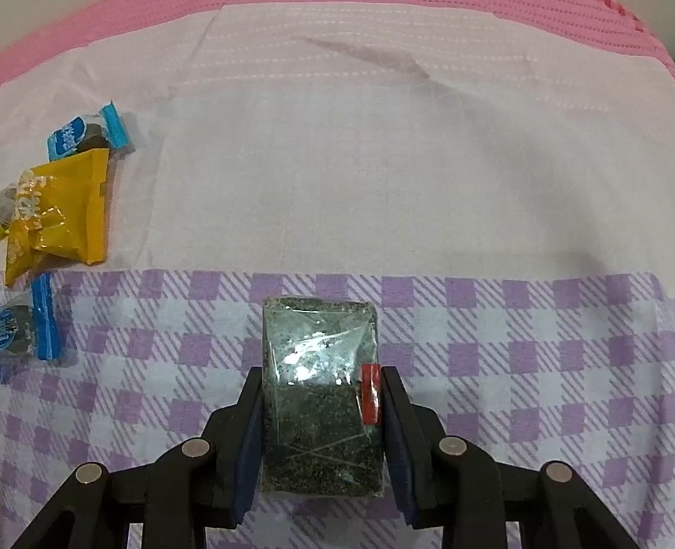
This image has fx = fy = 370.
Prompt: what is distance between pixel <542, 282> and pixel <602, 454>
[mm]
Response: ~96 millimeters

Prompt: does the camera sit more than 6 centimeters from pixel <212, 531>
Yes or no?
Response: Yes.

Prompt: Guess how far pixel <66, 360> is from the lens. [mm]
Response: 149 millimeters or so.

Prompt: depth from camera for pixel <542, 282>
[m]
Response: About 0.163 meters from the camera.

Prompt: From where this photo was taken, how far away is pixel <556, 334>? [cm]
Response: Looks like 15.3 centimeters.

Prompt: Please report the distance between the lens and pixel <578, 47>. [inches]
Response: Roughly 9.5 inches from the viewpoint.

